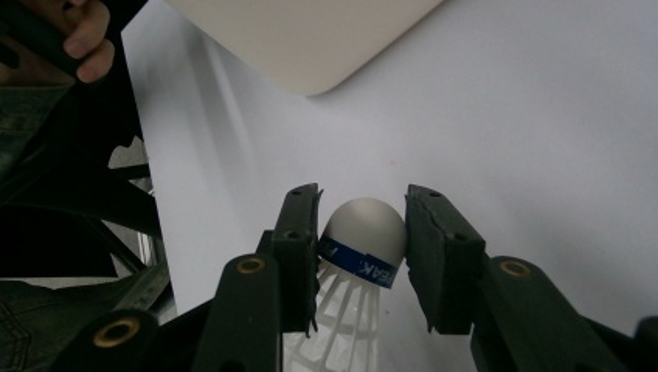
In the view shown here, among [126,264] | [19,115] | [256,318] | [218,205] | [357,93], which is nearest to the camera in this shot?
[256,318]

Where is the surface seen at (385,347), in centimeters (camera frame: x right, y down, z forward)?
(2.5, 7.2, 14.9)

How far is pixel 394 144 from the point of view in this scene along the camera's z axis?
17.6 cm

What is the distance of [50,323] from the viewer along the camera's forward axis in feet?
1.239

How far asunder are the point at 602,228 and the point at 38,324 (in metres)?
0.508

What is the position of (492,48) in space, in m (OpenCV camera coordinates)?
(0.080, -0.067, 0.163)

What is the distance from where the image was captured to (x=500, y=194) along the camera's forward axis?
143 millimetres

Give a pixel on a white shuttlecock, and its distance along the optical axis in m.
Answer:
(365, 228), 0.086 m

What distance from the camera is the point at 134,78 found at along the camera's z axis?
0.348 m

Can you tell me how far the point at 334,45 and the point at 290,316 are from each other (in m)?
0.139

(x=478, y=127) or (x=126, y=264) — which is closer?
(x=478, y=127)

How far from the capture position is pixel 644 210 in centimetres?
11.8

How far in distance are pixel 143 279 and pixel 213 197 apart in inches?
10.97

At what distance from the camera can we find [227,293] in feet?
0.197

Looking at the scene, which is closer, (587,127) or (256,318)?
(256,318)

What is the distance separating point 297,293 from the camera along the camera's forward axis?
74 millimetres

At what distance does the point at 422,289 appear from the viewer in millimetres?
83

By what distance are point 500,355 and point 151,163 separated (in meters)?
0.297
